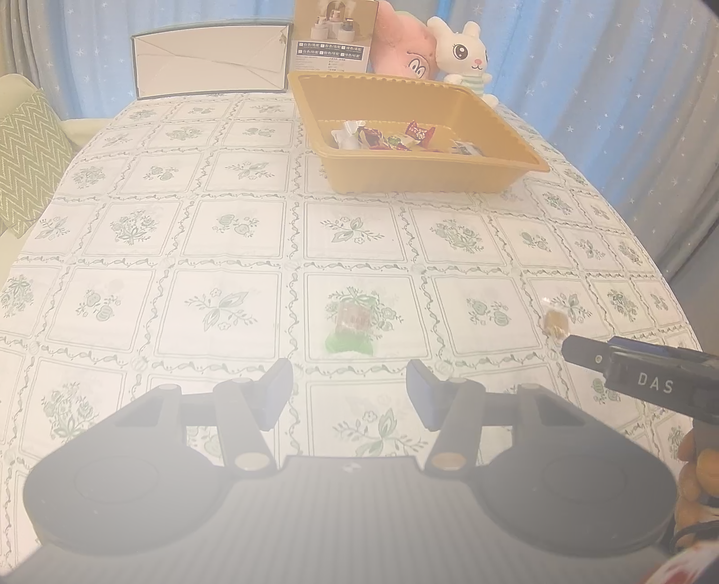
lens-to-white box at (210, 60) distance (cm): 42
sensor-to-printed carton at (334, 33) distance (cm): 44
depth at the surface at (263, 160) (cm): 34
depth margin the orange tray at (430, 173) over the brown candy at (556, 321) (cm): 7
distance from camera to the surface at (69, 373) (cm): 16
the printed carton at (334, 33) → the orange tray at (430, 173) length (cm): 34
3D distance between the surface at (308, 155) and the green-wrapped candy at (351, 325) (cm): 24
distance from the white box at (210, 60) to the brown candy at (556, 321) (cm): 59
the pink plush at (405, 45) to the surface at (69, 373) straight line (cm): 64
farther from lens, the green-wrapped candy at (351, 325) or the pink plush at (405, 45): pink plush
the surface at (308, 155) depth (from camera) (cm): 36
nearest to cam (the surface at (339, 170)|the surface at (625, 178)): surface at (339, 170)
